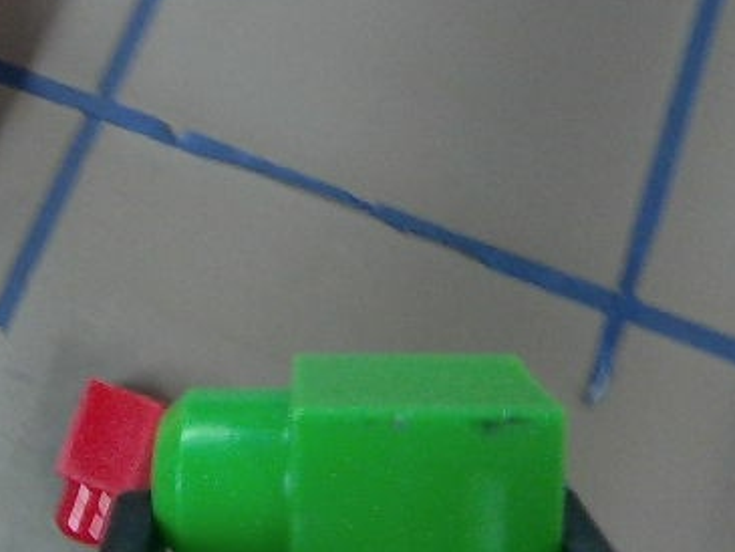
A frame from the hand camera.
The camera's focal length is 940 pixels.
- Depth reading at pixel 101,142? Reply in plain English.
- The distance between the lens and pixel 101,142 is 40.6 cm.
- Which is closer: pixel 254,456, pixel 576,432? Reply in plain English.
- Comparing pixel 254,456 with pixel 576,432, the nearer to the camera is pixel 254,456.
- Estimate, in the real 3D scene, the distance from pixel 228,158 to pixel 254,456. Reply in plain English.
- The straight-line distance between pixel 228,158 and pixel 254,456 is 27.6 cm.
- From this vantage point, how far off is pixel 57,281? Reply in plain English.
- The scene depth at pixel 57,281 is 39.4 cm.
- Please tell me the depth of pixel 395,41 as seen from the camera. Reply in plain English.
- Relative to the camera, pixel 395,41 sits at a depth of 41.6 cm.
